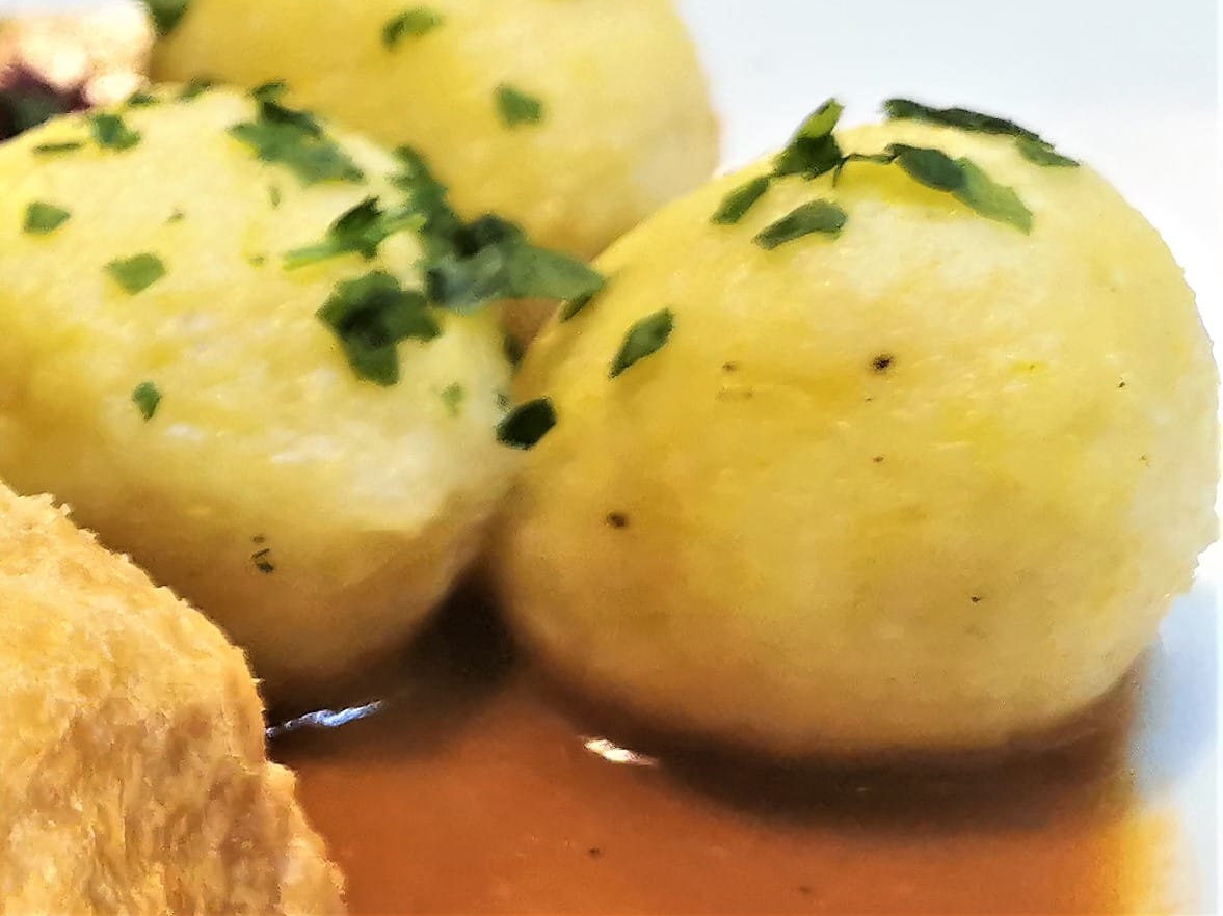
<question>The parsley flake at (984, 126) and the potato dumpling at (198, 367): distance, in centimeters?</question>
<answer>About 6.8 cm.</answer>
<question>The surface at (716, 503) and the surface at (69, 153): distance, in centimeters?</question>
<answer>About 6.3 cm.</answer>
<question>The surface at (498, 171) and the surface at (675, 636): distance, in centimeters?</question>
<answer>About 4.8 cm.</answer>
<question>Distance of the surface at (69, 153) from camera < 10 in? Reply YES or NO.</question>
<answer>YES</answer>
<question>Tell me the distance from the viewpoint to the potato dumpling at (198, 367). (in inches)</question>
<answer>7.2 in from the camera.</answer>
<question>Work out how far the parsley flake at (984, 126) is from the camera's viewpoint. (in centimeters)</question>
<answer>19.3 cm, roughly.</answer>
